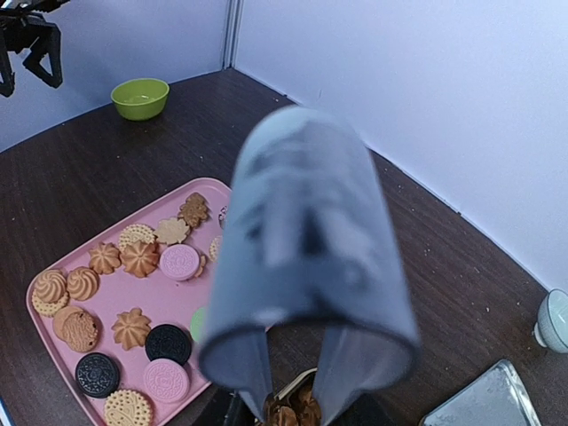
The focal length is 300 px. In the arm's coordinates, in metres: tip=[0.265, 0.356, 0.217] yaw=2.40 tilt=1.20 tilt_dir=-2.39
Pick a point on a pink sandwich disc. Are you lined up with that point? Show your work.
Pink sandwich disc: at (180, 257)
Going straight down, the gripper lands at: (251, 418)
Error right in the picture ≈ -0.090 m
Error up in the picture ≈ 0.159 m
Picture right, in the arm's axes = (cos(yaw), sin(yaw)) = (cos(2.40), sin(2.40)) = (-0.737, 0.675)
Picture up, in the arm's axes = (-sin(yaw), cos(yaw)) = (-0.675, -0.737)
Move = error right · picture right + error up · picture up = -0.090 · (-0.737, 0.675) + 0.159 · (-0.675, -0.737) = (-0.041, -0.178) m
New position = tip + move = (0.265, 0.356) + (-0.041, -0.178) = (0.224, 0.178) m
Distance to move = √((-0.041)² + (-0.178)²) = 0.183 m
Lined up (within 0.02 m)? 0.183 ≥ 0.02, so no
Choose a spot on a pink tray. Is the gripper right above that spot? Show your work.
Pink tray: at (166, 301)
Going straight down, the gripper lands at: (251, 418)
Error right in the picture ≈ -0.099 m
Error up in the picture ≈ 0.113 m
Picture right, in the arm's axes = (cos(yaw), sin(yaw)) = (cos(2.40), sin(2.40)) = (-0.737, 0.675)
Picture up, in the arm's axes = (-sin(yaw), cos(yaw)) = (-0.675, -0.737)
Move = error right · picture right + error up · picture up = -0.099 · (-0.737, 0.675) + 0.113 · (-0.675, -0.737) = (-0.003, -0.150) m
New position = tip + move = (0.265, 0.356) + (-0.003, -0.150) = (0.262, 0.206) m
Distance to move = √((-0.003)² + (-0.150)²) = 0.150 m
Lined up (within 0.02 m)? 0.150 ≥ 0.02, so no
